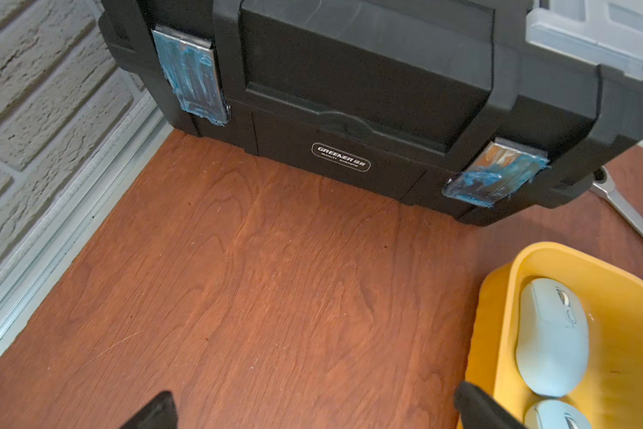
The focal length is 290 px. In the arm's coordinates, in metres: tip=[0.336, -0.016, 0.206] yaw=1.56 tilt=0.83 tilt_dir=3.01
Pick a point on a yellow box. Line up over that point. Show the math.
Yellow box: pixel (633, 307)
Going straight down, the gripper lands at: (296, 358)
Gap right in the picture ≈ 0.327 m
Gap up in the picture ≈ 0.043 m
Picture right, in the arm's axes = (cos(yaw), sin(yaw)) = (cos(1.56), sin(1.56)) = (0.011, 1.000)
Picture up, in the arm's axes = (-sin(yaw), cos(yaw)) = (-1.000, 0.011)
Move = gap right × picture right + gap up × picture up = 0.327 × (0.011, 1.000) + 0.043 × (-1.000, 0.011) = (-0.039, 0.327) m
New position = tip + move = (0.336, -0.016) + (-0.039, 0.327) = (0.297, 0.311) m
Length of the move = √((-0.039)² + 0.327²) = 0.329 m
Lined up to begin with (within 0.02 m)? 0.329 ≥ 0.02, so no
